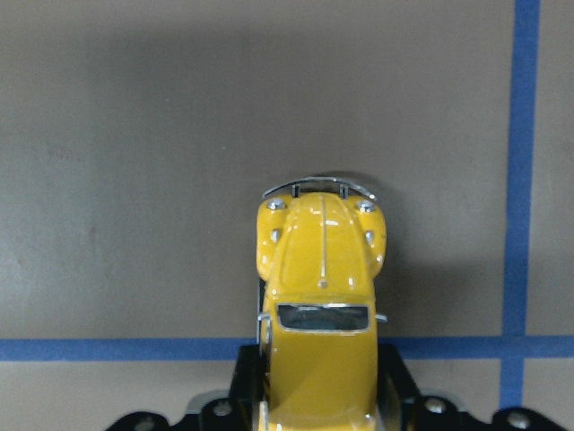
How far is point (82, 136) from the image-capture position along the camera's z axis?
0.170 meters

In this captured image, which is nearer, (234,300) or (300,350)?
(300,350)

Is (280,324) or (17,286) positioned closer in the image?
(280,324)

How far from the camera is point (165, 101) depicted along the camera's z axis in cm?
16.8

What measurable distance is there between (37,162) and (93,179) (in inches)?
0.96

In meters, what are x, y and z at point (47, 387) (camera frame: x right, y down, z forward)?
(-0.106, 0.075, 0.180)

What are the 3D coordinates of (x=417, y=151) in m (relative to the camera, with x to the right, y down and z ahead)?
(0.052, -0.026, 0.170)

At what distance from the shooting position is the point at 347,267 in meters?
0.141

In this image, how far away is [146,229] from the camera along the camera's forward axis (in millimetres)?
173

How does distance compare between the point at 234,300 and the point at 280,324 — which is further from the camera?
the point at 234,300

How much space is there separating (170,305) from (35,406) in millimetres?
76

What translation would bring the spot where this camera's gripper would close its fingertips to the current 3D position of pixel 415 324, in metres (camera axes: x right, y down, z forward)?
(0.041, -0.012, 0.016)

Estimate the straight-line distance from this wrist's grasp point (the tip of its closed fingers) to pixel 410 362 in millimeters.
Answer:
44

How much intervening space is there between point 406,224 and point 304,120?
60 millimetres

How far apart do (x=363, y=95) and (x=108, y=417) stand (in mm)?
176

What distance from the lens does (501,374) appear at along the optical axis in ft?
0.586

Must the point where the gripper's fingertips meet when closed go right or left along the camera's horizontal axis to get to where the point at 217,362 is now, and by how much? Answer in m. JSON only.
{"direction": "left", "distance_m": 0.043}

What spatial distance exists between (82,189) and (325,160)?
3.99 inches

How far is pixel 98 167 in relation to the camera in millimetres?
171

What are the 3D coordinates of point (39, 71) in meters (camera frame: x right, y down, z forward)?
(-0.102, -0.058, 0.167)

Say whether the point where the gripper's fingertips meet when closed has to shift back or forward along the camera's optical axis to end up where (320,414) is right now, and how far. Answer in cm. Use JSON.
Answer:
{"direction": "back", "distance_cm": 3.1}

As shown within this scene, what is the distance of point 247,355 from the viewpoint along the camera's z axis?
0.149 m

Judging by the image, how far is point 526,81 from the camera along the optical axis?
0.548ft

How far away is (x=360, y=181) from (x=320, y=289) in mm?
54

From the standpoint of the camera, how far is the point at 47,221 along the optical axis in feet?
0.569
